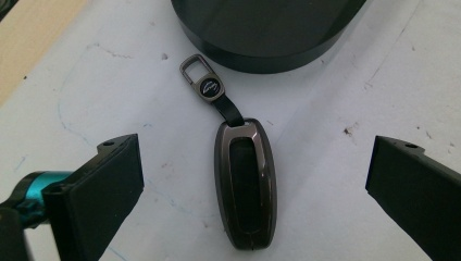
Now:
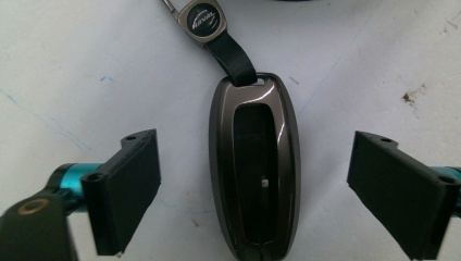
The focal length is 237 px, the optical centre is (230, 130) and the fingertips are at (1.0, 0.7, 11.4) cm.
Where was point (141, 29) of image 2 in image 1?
[171, 94]
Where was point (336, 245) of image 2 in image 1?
[309, 239]
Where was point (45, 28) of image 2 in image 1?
[111, 95]
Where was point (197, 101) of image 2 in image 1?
[206, 138]
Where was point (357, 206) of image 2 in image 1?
[321, 209]
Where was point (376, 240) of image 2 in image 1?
[338, 235]
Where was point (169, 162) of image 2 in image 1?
[186, 181]
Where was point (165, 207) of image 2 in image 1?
[184, 213]
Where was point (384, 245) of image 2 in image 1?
[344, 239]
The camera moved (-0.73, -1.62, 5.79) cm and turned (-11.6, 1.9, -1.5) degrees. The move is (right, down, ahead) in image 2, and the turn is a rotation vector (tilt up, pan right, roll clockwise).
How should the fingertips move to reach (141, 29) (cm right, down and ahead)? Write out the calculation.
Same point in image 1: (171, 94)
Lens distortion: small
Without the rotation = (171, 94) rotated by (11.6, -1.9, 1.5) degrees = (161, 40)
Parallax in x = 161 - 141 = 20 px
Pixels from centre = 161 - 230 = -69 px
Depth = (focal length * move right - pixels from centre * move ahead) / parallax = (237 * (-0.73) - (-69) * 5.79) / 20 = (-173.01 - (-399.51)) / 20 = 226.5 / 20 = 11.3 cm
Right of the camera = (x - centre x) * depth / focal length = (141 - 230) * 11.3 / 237 = -4.2 cm
Down from the camera = (y - centre y) * depth / focal length = (29 - 130) * 11.3 / 237 = -4.8 cm
Offset = (right, down, depth) - fingertips = (-4.2, -4.8, 11.3) - (1.0, 0.7, 11.4) = (-5.2, -5.5, -0.1) cm
Between the fingers? no
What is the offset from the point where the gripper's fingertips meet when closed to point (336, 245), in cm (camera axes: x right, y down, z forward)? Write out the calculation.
Same point in image 1: (309, 239)
Lens distortion: small
Without the rotation = (309, 239) rotated by (11.6, -1.9, 1.5) degrees = (293, 186)
Parallax in y = 186 - 245 = -59 px
Pixels from centre = 186 - 130 = 56 px
Depth = (focal length * move down - pixels from centre * move ahead) / parallax = (237 * (-1.62) - 56 * 5.79) / (-59) = (-383.94 - 324.24) / (-59) = -708.18 / (-59) = 12.0 cm
Right of the camera = (x - centre x) * depth / focal length = (336 - 230) * 12.0 / 237 = 5.4 cm
Down from the camera = (y - centre y) * depth / focal length = (245 - 130) * 12.0 / 237 = 5.8 cm
Offset = (right, down, depth) - fingertips = (5.4, 5.8, 12.0) - (1.0, 0.7, 11.4) = (4.4, 5.1, 0.6) cm
Between the fingers? no
